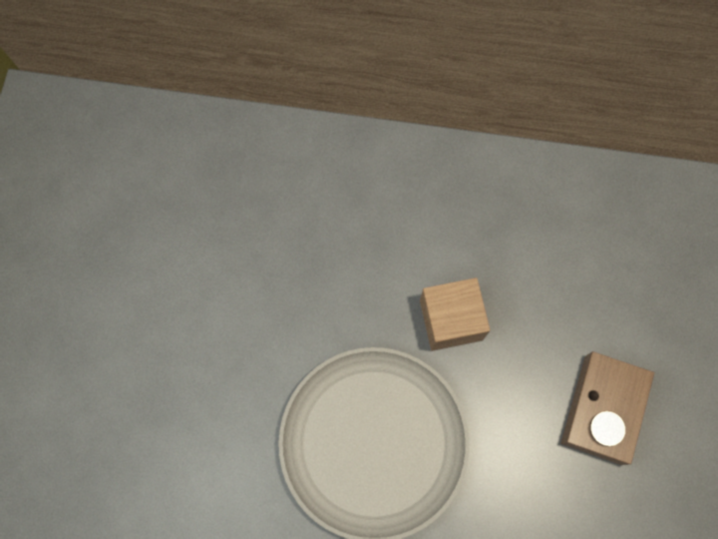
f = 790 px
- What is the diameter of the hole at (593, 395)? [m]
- 0.010 meters
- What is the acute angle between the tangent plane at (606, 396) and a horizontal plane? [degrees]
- 0 degrees
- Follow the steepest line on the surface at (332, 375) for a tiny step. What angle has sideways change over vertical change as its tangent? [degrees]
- 67 degrees
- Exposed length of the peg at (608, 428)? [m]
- 0.009 meters
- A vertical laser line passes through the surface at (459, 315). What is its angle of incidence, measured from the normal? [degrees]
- 0 degrees
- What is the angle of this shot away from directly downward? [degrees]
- 16 degrees
